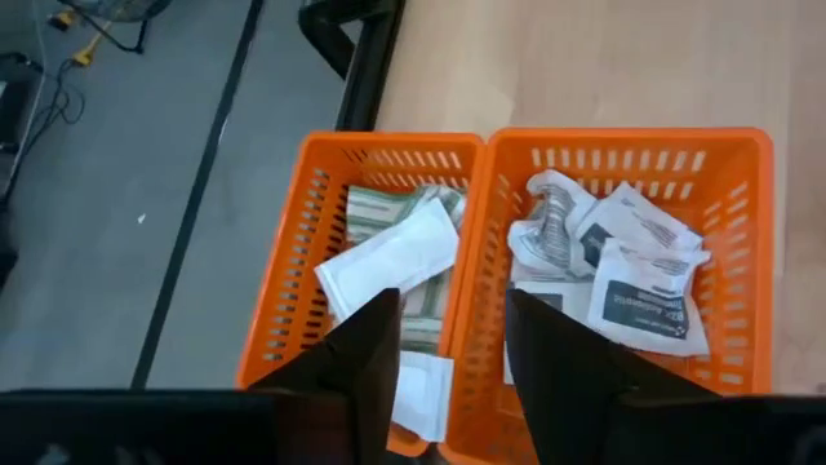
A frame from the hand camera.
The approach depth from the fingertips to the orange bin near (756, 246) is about 0.048 m.
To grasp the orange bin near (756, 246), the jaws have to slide right.
